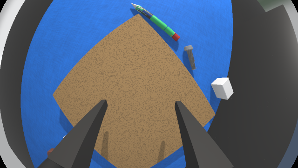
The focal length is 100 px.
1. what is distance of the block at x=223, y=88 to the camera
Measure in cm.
17.6 cm.
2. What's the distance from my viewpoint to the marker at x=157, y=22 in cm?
18.5 cm.
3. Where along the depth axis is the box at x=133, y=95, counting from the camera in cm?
16.2 cm.
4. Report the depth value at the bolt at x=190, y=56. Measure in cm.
19.3 cm.
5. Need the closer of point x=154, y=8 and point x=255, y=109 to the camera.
Point x=154, y=8.
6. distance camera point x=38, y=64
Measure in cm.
16.7 cm.
